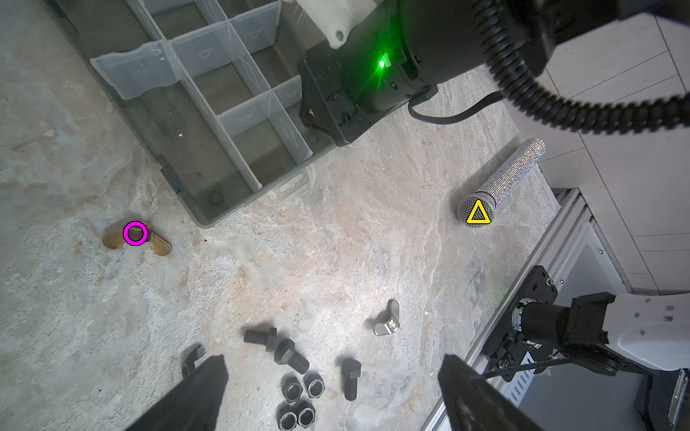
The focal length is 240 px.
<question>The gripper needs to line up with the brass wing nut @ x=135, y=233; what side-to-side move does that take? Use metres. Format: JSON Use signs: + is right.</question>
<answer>{"right_m": -0.18}</answer>
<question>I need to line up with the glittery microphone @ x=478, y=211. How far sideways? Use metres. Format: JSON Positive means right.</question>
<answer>{"right_m": 0.23}</answer>
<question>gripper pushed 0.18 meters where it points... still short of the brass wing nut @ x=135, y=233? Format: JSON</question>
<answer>{"estimate": false}</answer>
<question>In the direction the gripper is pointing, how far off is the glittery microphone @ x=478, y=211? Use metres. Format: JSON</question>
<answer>{"estimate_m": 0.28}</answer>
